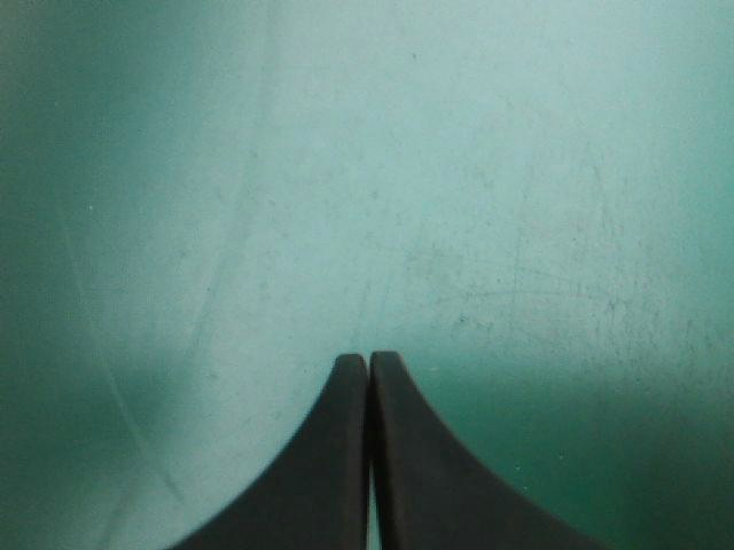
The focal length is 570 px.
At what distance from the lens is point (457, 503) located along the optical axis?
6.7cm

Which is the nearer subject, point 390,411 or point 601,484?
point 390,411

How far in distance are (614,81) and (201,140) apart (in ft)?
0.99

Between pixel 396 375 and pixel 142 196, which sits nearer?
pixel 396 375

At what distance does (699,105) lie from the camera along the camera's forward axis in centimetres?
45.3

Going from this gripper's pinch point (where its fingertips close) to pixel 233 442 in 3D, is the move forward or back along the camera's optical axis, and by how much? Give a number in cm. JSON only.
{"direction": "forward", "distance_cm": 11.7}

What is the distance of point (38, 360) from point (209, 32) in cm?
16.0

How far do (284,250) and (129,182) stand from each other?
0.07 metres

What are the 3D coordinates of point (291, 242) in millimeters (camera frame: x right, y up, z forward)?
(-33, 2, 267)

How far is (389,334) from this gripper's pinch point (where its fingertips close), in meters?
0.16

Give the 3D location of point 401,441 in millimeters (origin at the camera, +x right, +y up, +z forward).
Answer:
(6, -28, 82)

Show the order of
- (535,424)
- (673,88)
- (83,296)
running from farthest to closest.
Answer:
(673,88) → (535,424) → (83,296)

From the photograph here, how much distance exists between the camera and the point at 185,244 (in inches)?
9.57

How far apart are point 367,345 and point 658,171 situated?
0.27 metres

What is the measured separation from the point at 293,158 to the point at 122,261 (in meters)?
0.09

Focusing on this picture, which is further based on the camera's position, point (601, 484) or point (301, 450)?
point (601, 484)

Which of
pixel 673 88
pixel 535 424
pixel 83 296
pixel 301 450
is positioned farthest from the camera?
pixel 673 88

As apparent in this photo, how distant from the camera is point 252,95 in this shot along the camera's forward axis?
0.27 m

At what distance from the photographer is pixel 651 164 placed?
410mm

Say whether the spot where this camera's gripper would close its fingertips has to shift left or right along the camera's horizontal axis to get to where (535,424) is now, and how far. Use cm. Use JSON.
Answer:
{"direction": "right", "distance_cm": 9.3}

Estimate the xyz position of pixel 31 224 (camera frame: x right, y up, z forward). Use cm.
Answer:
(-12.6, 0.9, 21.8)

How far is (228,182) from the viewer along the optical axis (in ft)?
0.84

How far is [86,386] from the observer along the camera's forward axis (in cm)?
21.6

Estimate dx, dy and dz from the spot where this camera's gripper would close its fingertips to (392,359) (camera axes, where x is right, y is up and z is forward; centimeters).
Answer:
(0.4, 1.0, -1.0)

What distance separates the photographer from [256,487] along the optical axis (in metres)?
0.07

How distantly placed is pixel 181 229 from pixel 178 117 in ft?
0.17

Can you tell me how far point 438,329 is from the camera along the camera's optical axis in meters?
0.30
